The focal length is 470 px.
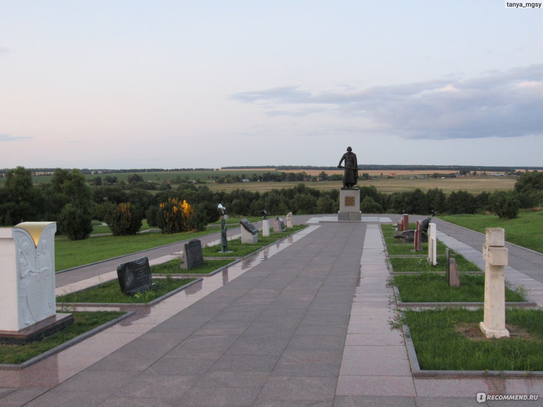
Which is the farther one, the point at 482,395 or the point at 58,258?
the point at 58,258

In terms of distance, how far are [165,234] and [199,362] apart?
28458 mm

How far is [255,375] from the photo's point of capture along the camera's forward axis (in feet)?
17.4

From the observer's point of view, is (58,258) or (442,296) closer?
(442,296)

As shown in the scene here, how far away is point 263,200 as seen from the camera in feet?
254

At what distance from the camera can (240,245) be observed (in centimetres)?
1827

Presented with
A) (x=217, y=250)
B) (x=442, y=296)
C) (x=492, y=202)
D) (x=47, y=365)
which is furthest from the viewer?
(x=492, y=202)

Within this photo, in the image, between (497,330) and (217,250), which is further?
(217,250)

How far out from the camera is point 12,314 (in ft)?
20.9

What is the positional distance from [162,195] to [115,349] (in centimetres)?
7219

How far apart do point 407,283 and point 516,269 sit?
4012 mm

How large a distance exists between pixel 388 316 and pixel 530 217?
2037 centimetres

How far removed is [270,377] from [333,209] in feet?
209

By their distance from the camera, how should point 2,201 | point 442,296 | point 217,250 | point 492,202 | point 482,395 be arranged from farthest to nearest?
point 2,201, point 492,202, point 217,250, point 442,296, point 482,395

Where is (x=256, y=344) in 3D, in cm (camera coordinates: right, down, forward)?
(-21, 193, 636)

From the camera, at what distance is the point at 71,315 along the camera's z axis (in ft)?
24.3

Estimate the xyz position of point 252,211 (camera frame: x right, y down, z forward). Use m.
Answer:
(-2.91, 1.18, 72.00)

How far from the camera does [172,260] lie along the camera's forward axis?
14.6m

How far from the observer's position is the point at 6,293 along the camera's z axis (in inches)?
251

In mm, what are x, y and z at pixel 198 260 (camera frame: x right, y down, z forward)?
(-2043, 1600, 12977)

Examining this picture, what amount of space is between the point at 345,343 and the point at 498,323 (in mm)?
2047

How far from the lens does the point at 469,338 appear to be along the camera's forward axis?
6238 millimetres

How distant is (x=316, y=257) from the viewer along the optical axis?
14609 millimetres
